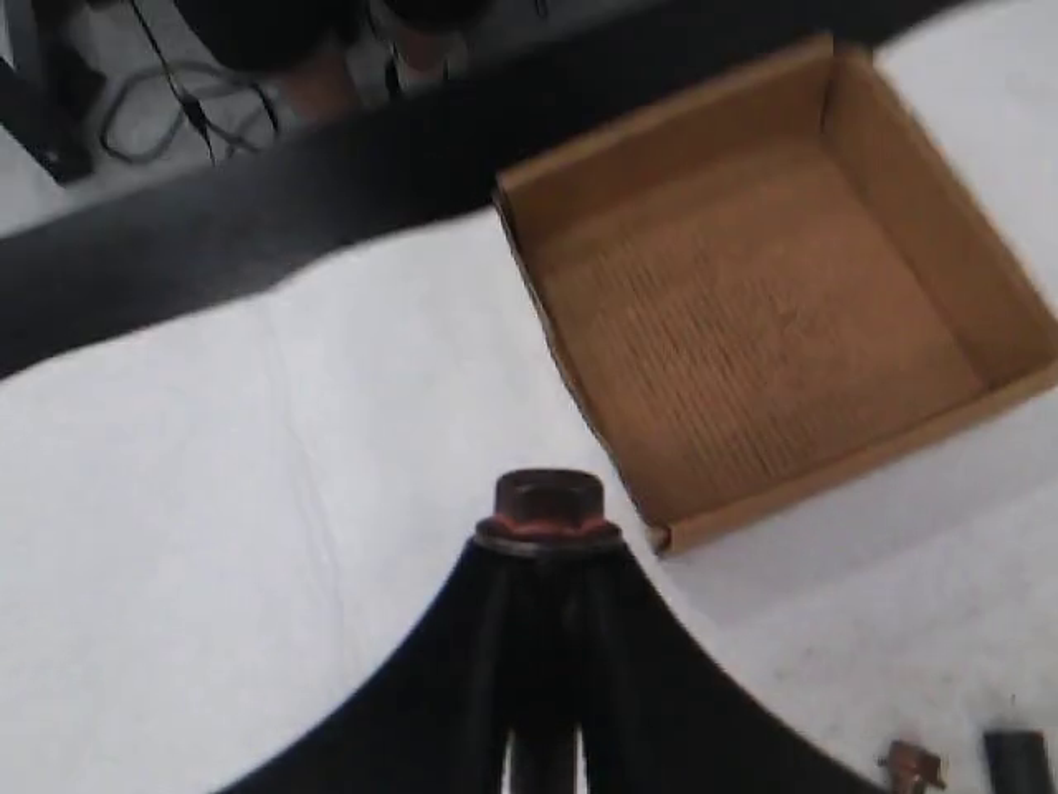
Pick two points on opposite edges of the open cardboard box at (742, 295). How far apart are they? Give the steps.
Actual span ≈ 19.6 cm
Opposite edges: (563, 376), (969, 194)
Apparent span = √((969 − 563)² + (376 − 194)²) = 445 px
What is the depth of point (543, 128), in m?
0.479
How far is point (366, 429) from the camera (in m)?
0.368
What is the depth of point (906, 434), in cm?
33.0
